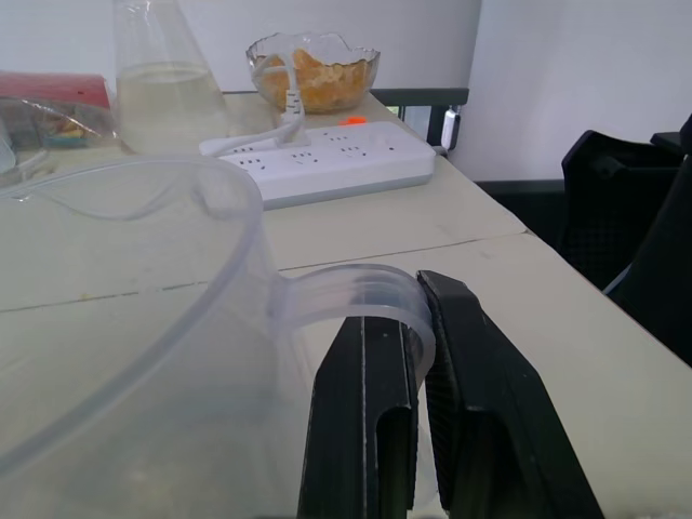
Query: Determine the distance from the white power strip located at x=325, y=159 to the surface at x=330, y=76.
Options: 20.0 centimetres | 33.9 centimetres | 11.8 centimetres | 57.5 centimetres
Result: 20.0 centimetres
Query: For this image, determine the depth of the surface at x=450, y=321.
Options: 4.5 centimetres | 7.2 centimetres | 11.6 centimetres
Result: 7.2 centimetres
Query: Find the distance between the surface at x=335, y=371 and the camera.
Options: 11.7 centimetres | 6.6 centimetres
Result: 6.6 centimetres
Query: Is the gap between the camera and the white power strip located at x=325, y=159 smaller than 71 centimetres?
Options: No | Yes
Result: Yes
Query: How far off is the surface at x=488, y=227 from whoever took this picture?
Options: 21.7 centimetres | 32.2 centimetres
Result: 32.2 centimetres
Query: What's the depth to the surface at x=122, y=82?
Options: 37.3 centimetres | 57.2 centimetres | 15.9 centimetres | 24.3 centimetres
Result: 37.3 centimetres
